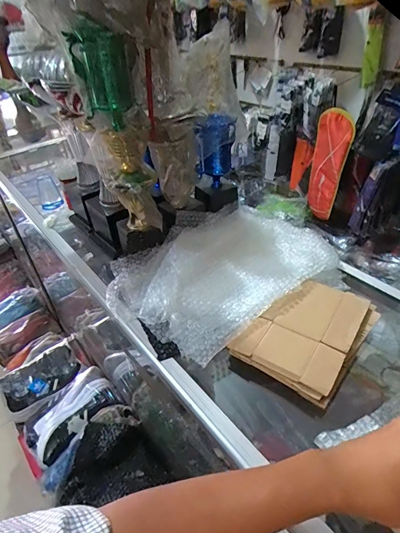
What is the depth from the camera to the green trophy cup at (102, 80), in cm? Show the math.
Edges: (83, 16), (120, 131)
Physical size across the line of sight ≈ 19.1 cm
Apparent size = √((120 - 83)² + (131 - 16)²) = 121 px
Focal length ≈ 350 px
Distance = focal length · physical size / apparent size = 350 · 19.1 / 121 = 55.2 cm
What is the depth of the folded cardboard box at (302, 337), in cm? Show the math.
Edges: (361, 296), (300, 396)
Physical size across the line of sight ≈ 18.8 cm
Apparent size = √((361 - 300)² + (396 - 296)²) = 117 px
Distance = focal length · physical size / apparent size = 350 · 18.8 / 117 = 56.2 cm
